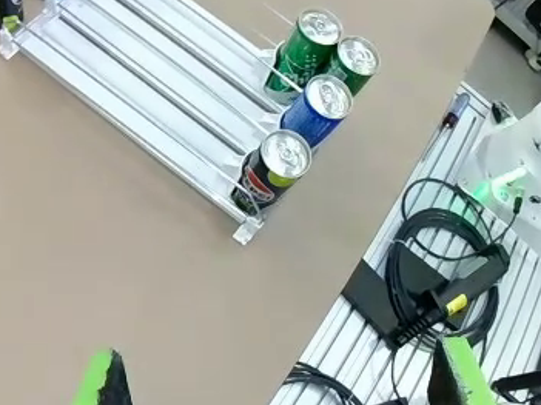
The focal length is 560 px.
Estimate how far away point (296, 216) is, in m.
0.657
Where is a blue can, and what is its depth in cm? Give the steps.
Pixel: (315, 114)
Edge pixels: (300, 95), (336, 123)
Apparent span = √((336 - 300)² + (123 - 95)²) = 46 px
Real span ≈ 4.6 cm
Distance from the camera = focal length × real span / apparent span = 560 × 4.6 / 46 = 56.0 cm
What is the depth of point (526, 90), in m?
2.201
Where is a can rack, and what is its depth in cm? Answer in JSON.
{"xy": [127, 42], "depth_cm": 66.9}
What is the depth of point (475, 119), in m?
1.005
